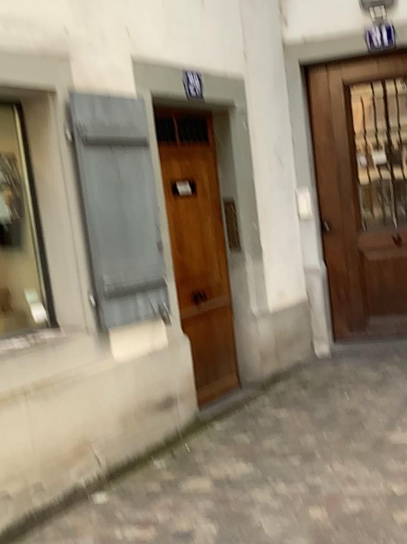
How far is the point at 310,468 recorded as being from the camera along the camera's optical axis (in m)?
4.29

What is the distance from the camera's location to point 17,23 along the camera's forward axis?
14.3 ft

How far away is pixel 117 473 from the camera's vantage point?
4.72 m

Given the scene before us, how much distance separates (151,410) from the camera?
4.96m

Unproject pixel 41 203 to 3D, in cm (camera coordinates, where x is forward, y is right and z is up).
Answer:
(470, -82, 34)

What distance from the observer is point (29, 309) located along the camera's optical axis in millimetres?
4801

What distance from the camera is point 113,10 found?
507 centimetres

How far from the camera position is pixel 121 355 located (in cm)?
483

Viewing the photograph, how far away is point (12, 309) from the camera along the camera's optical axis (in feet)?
15.6

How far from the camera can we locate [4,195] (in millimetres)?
4830
